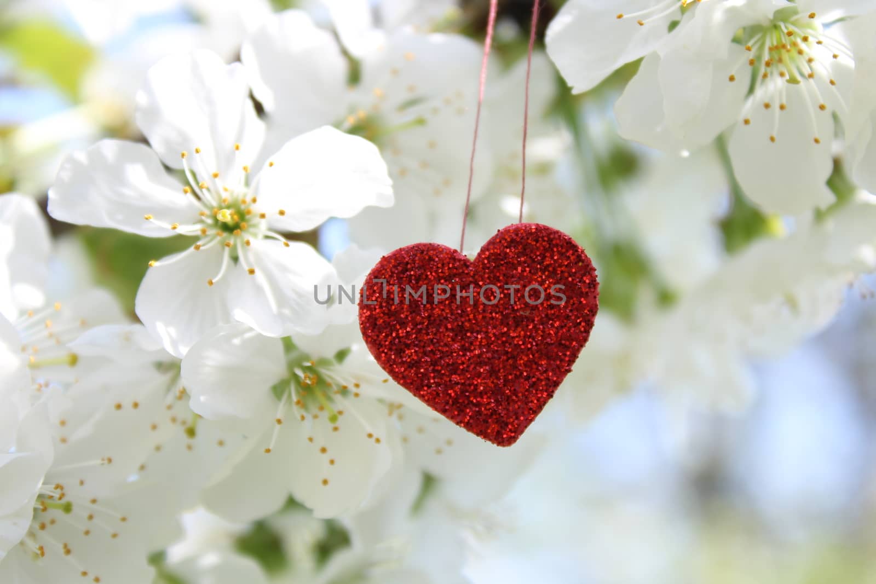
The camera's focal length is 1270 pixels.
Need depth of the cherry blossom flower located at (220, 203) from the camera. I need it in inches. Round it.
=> Depth: 5 inches.
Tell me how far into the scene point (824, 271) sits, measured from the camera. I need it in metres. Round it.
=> Looks like 0.16 metres.
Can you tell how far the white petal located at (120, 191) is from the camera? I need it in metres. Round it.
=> 0.13 metres, roughly.
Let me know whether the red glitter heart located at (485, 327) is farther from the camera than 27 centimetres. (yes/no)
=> No.
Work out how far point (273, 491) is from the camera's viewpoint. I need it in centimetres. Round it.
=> Estimated at 14 centimetres.
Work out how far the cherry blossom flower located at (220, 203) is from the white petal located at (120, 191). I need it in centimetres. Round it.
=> Approximately 1 centimetre.
